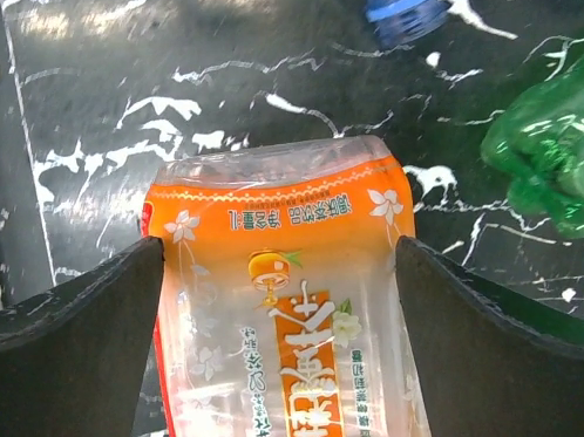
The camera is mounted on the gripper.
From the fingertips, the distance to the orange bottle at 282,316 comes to 0.021 m.
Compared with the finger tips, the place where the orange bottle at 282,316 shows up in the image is lower.
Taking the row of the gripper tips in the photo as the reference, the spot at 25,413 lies below it.
